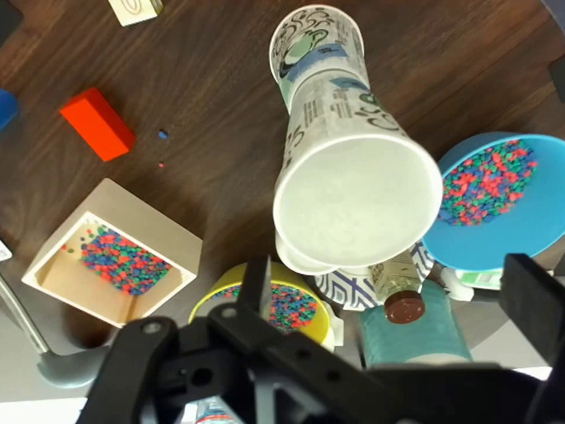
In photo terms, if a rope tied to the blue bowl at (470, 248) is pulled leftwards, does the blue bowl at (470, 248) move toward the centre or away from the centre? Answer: Toward the centre
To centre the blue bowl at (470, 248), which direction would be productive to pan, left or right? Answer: Right
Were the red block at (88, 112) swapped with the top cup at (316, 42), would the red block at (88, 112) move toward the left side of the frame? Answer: No
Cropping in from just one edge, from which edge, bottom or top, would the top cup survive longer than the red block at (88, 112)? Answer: Bottom
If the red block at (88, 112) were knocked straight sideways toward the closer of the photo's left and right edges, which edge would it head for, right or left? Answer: Left
